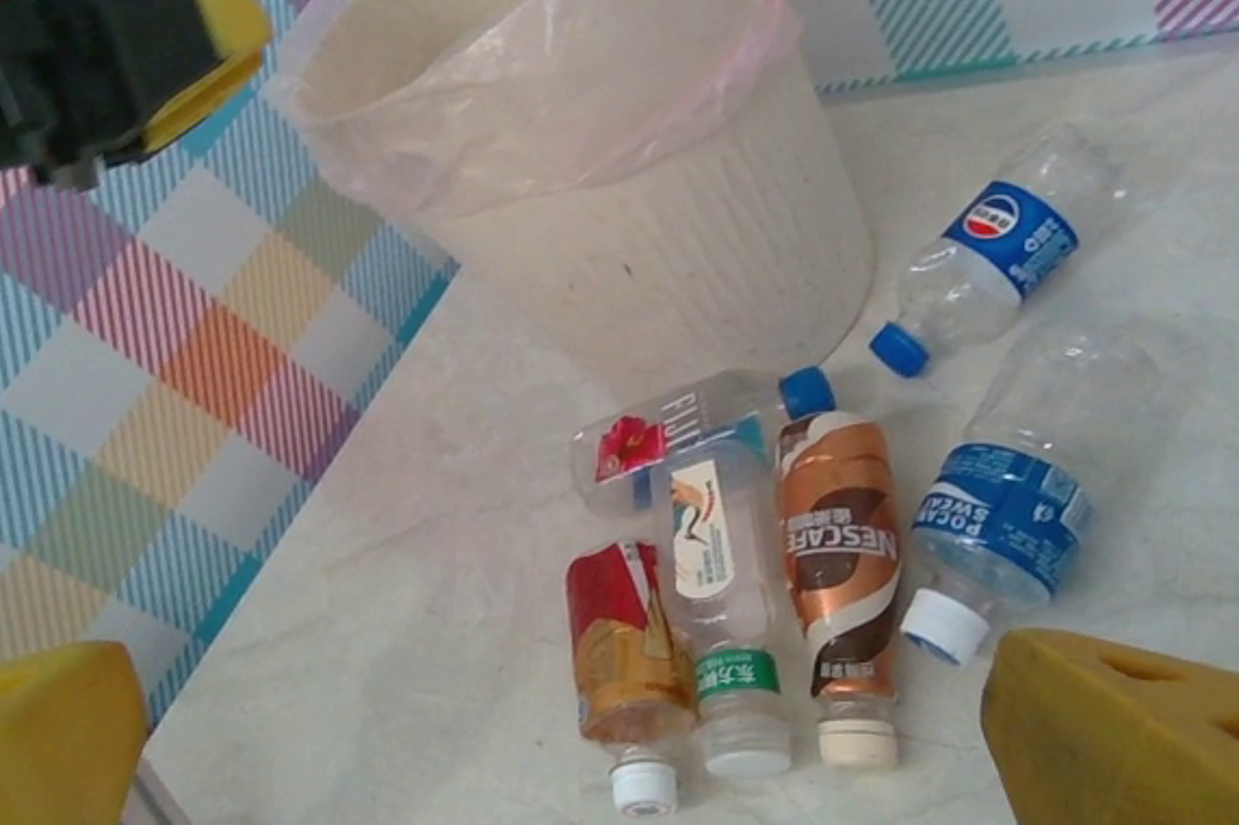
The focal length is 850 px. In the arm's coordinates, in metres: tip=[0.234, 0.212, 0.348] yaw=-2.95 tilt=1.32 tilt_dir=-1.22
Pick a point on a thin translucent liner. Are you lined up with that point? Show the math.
Thin translucent liner: pixel (514, 122)
Where the gripper would land if lowered straight down: below the image
Offset right in the image ≈ -0.062 m
Offset up in the image ≈ 0.301 m
Image right, in the arm's axes = (cos(yaw), sin(yaw)) = (cos(-2.95), sin(-2.95)) = (-0.982, -0.190)
Image up, in the arm's axes = (-sin(yaw), cos(yaw)) = (0.190, -0.982)
Move = offset right · image right + offset up · image up = -0.062 · (-0.982, -0.190) + 0.301 · (0.190, -0.982) = (0.118, -0.284) m
Target = tip + move = (0.234, 0.212) + (0.118, -0.284) = (0.352, -0.072) m
Length of the move = √(0.118² + (-0.284)²) = 0.308 m
Lined up (within 0.02 m)? 0.308 ≥ 0.02, so no
